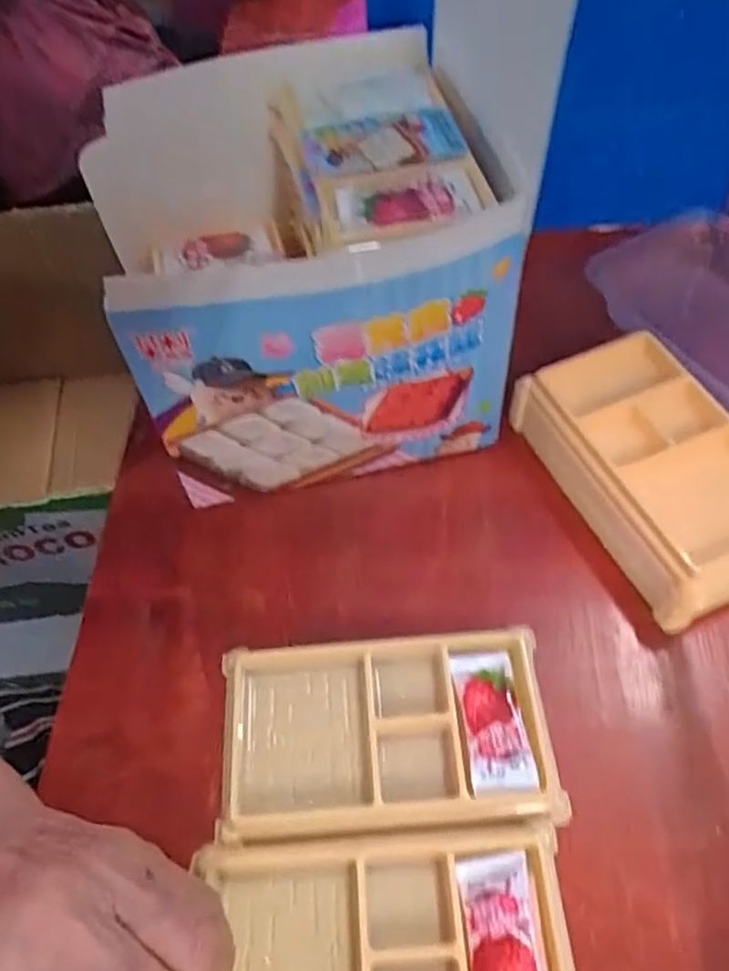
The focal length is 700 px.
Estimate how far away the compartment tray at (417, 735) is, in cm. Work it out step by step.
Edge pixels: (224, 744), (547, 726)
Real span ≈ 13.5 cm
Apparent span = √((547 - 224)² + (744 - 726)²) = 324 px
Distance from the camera = focal length · real span / apparent span = 700 · 13.5 / 324 = 29.2 cm
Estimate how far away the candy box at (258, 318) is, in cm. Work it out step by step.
Edge pixels: (304, 42), (301, 485)
Real span ≈ 22.5 cm
Apparent span = √((304 - 301)² + (485 - 42)²) = 443 px
Distance from the camera = focal length · real span / apparent span = 700 · 22.5 / 443 = 35.6 cm
